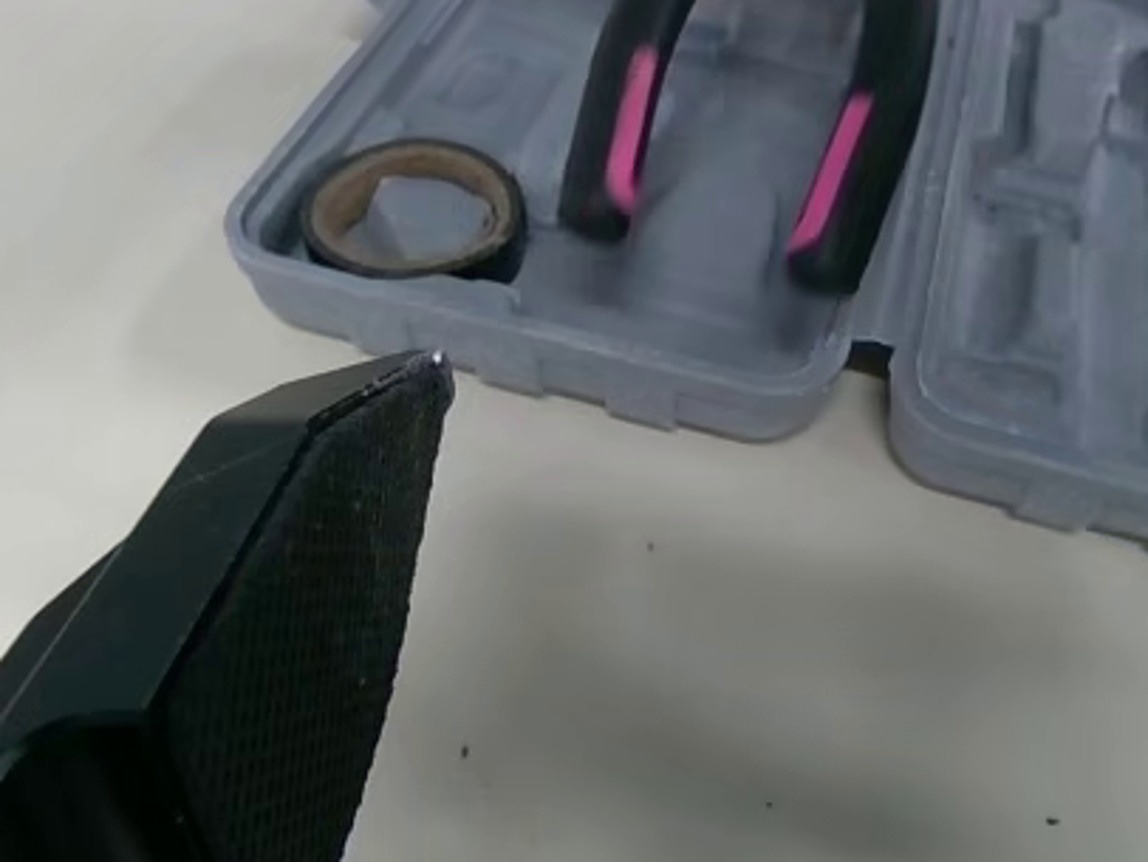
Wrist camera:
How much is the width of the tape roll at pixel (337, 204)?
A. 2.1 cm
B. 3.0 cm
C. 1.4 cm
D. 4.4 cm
D
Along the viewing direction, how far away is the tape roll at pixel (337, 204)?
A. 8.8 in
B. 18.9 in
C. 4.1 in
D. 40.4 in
A
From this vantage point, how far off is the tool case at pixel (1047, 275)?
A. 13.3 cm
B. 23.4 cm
B
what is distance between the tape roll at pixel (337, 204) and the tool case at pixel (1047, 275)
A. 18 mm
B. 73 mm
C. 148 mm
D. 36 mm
C
